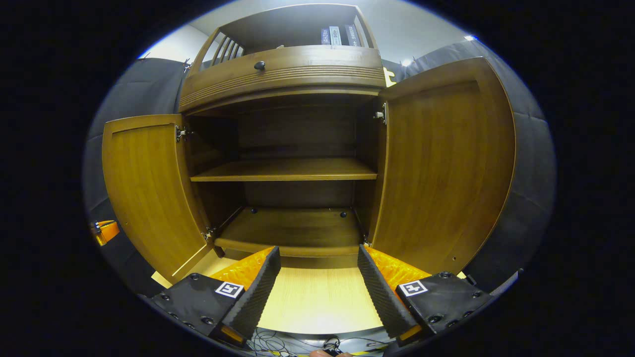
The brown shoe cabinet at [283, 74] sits 261 mm from the camera.
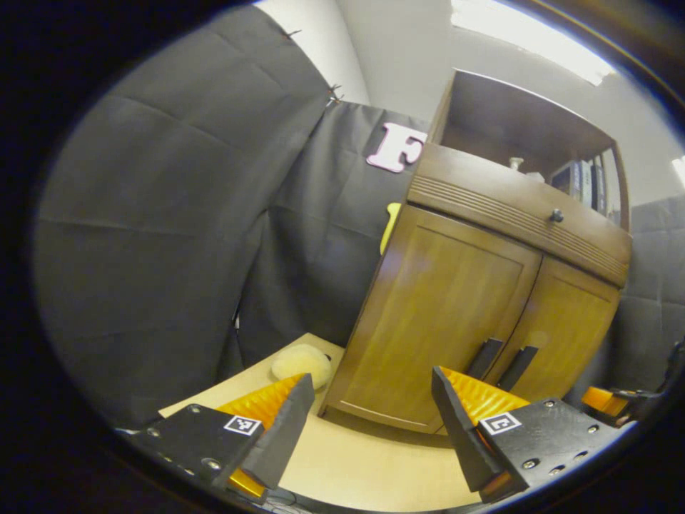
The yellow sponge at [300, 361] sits 613 mm from the camera.
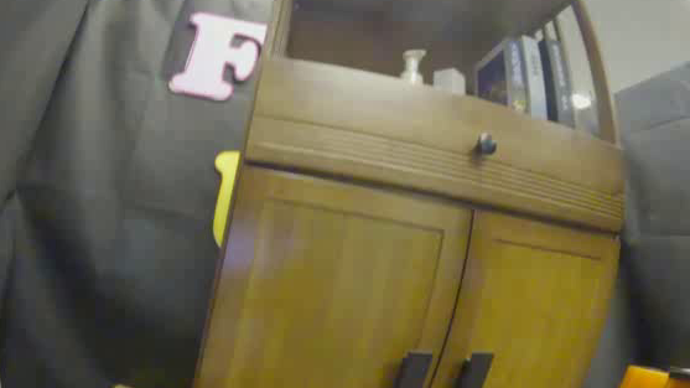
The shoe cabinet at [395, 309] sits 488 mm from the camera.
